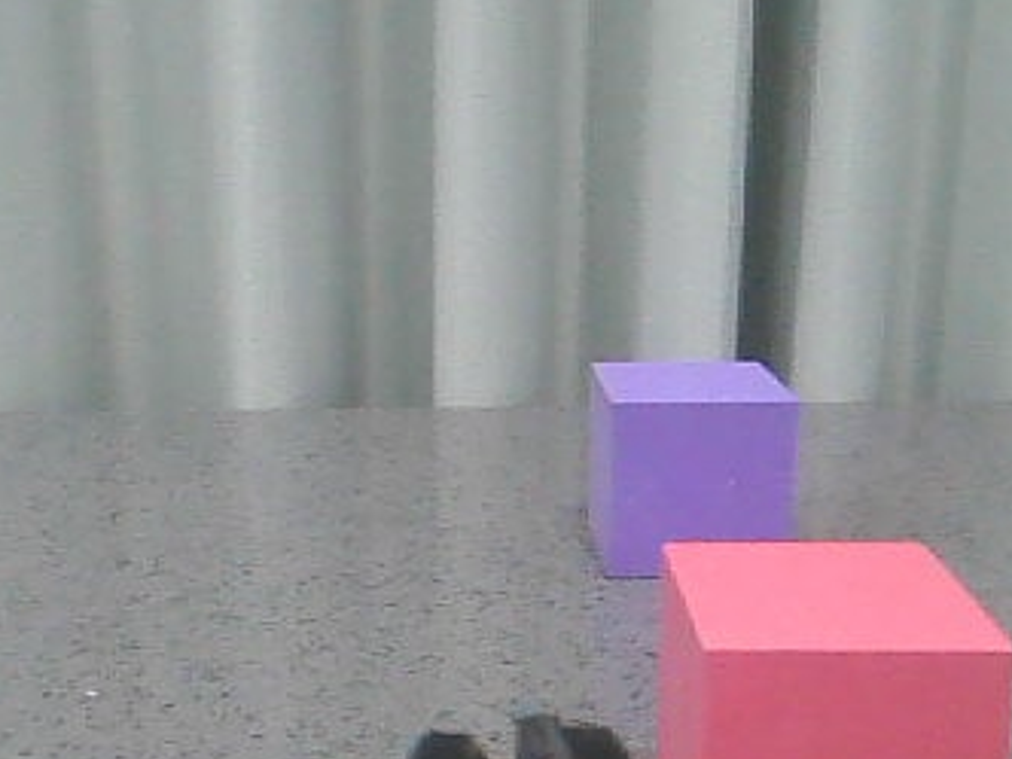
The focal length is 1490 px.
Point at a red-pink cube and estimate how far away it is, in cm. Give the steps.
Pixel: (833, 739)
Opposite edges: (659, 734), (1010, 734)
Apparent size = 1010 - 659 = 351 px
Real size ≈ 7.5 cm
Distance from the camera = focal length * real size / apparent size = 1490 * 7.5 / 351 = 31.8 cm
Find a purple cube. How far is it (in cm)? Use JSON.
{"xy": [693, 458], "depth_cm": 48.2}
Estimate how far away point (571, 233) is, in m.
0.718
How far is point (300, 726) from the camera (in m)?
0.388
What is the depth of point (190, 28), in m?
0.672
